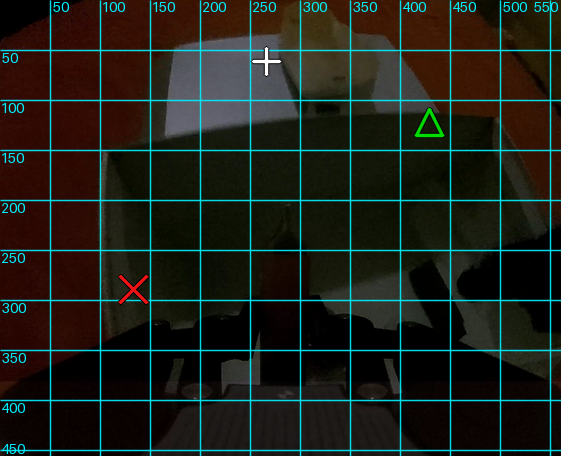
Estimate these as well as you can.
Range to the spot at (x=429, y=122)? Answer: 20.3 cm.
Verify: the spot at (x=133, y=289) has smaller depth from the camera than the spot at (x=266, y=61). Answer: Yes.
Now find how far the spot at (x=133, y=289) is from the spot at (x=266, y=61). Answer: 32.9 cm.
